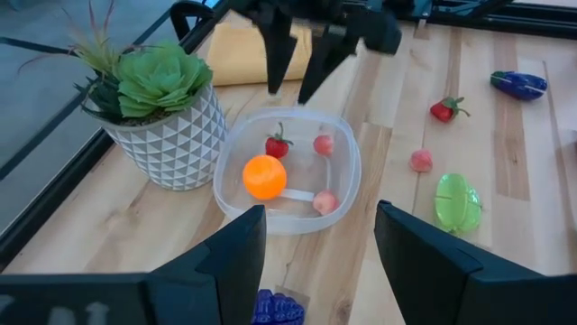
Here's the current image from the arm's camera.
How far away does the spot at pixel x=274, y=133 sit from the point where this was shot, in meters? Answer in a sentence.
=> The distance from the camera to the spot at pixel x=274, y=133 is 0.428 m.
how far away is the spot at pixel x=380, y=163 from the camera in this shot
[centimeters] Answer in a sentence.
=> The z-distance from the camera to the spot at pixel x=380, y=163 is 40.1 cm.
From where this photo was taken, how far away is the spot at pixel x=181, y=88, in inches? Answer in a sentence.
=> Looking through the camera, the spot at pixel x=181, y=88 is about 12.0 in away.
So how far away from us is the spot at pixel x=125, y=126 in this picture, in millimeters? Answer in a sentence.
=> The estimated depth of the spot at pixel x=125, y=126 from the camera is 300 mm.
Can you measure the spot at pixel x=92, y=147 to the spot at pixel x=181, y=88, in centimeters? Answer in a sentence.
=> In the real scene, the spot at pixel x=92, y=147 and the spot at pixel x=181, y=88 are separated by 22.9 cm, point to point.
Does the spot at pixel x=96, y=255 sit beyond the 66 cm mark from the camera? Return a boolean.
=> false
